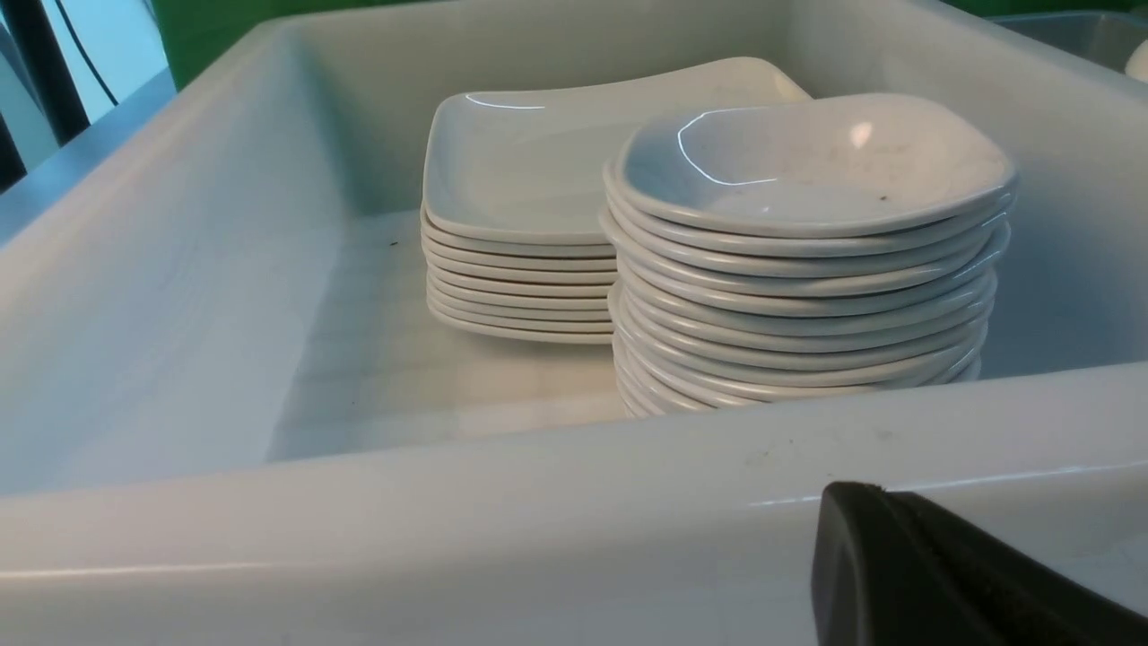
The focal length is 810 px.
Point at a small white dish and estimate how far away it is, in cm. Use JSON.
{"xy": [863, 164], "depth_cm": 30.4}
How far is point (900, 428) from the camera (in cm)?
15.3
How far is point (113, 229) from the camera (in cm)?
30.0
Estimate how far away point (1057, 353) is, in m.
0.32
